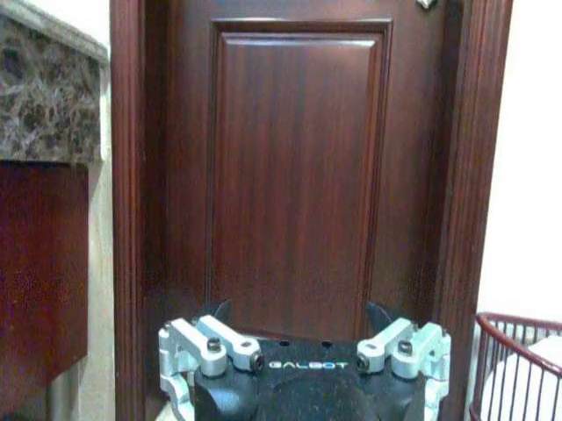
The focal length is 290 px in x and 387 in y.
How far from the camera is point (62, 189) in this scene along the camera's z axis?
2.015ft

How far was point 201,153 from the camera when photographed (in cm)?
74.6

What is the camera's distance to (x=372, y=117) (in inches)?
26.82

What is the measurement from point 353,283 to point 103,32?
73.8 cm

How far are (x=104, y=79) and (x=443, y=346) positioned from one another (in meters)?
0.762

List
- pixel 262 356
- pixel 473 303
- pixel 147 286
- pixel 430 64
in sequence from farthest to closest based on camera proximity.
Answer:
pixel 147 286 → pixel 430 64 → pixel 473 303 → pixel 262 356

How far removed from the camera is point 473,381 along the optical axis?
0.558 meters

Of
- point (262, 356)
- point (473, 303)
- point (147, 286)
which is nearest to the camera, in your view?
point (262, 356)

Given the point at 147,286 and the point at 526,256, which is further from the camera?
the point at 147,286

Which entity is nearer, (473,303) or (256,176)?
(473,303)

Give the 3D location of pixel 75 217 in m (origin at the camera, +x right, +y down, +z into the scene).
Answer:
(-0.491, 0.006, 0.655)

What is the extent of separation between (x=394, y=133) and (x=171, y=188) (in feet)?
1.900

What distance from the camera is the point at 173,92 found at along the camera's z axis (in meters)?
0.740

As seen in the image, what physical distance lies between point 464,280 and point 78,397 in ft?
3.144

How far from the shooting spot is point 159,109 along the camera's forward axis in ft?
2.336

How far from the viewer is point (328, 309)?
2.421 ft

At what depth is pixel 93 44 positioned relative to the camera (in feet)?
1.945

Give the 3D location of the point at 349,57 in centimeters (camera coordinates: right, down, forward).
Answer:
(14.9, -28.0, 67.9)

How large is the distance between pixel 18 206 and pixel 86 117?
18.4 centimetres

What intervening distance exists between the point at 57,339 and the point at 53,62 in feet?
1.456

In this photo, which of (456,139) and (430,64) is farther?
(430,64)

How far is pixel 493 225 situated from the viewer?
0.568m

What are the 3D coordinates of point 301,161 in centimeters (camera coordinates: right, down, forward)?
(3.8, -9.7, 71.5)
